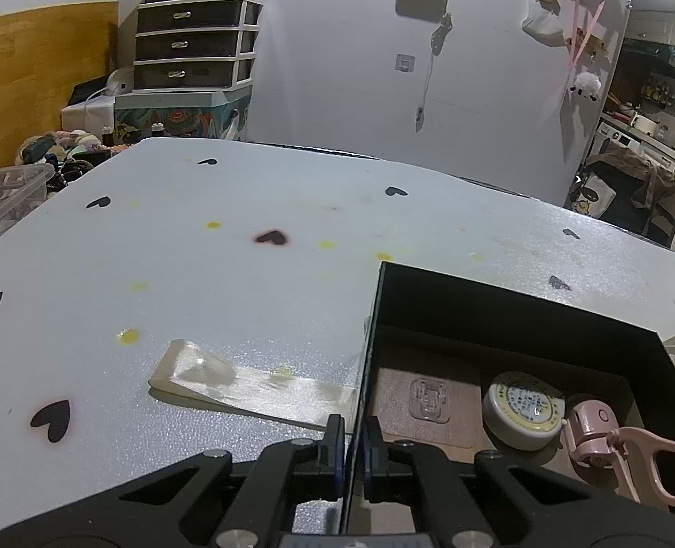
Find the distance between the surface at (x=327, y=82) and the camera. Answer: Looks like 117.3 centimetres.
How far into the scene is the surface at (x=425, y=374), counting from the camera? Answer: It's about 22.0 centimetres away.
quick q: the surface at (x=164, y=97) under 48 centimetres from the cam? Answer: nope
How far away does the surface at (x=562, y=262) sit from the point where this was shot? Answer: 41.1 centimetres from the camera.
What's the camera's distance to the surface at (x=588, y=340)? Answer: That's 21.7 centimetres.
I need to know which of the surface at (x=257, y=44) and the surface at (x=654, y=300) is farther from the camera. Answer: The surface at (x=257, y=44) is farther.
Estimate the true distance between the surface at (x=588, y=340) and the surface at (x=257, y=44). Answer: approx 126.8 centimetres
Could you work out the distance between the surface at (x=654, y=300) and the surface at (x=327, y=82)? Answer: About 110.0 centimetres, straight-line.
